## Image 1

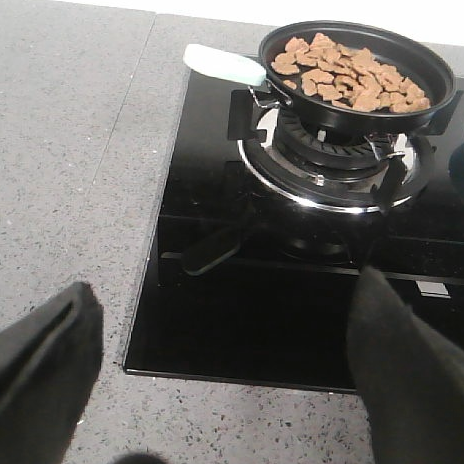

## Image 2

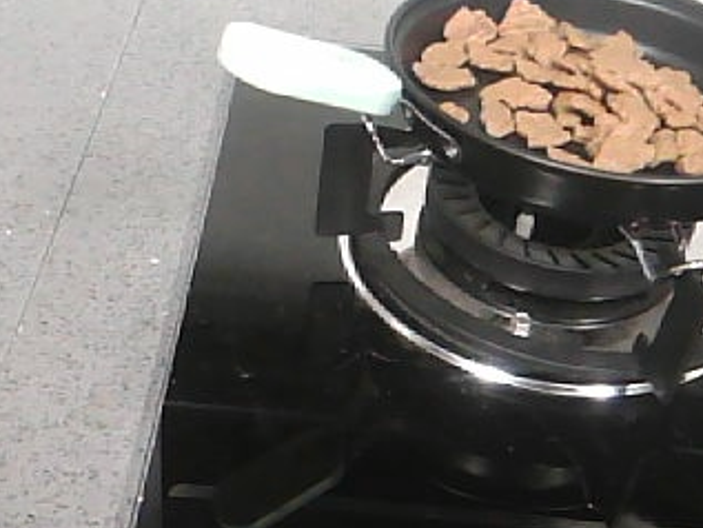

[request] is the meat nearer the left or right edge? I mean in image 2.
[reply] Right.
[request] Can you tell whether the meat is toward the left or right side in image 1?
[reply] Right.
